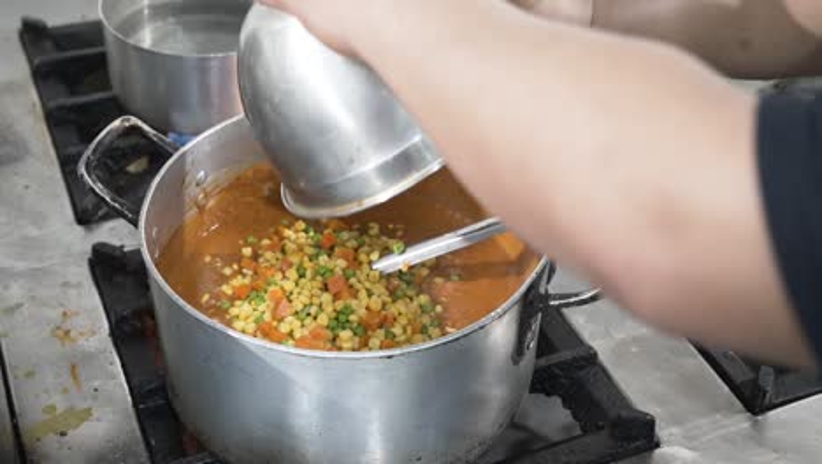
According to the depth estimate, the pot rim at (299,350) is 1.19 m from the camera.
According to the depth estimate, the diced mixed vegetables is 1.40 m from the camera.
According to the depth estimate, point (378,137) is 1.20 m from the camera.
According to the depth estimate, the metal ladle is 1.38 m from the camera.
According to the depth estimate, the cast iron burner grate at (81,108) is 1.64 m from the camera.
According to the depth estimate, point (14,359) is 1.39 m from the camera.
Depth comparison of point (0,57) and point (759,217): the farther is point (0,57).
